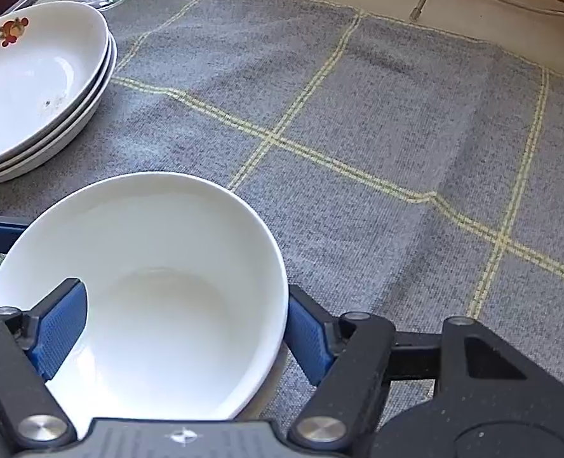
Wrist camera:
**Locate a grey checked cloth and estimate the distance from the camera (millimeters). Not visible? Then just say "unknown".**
390,127, 286mm

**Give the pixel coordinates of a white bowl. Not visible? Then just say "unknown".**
174,254

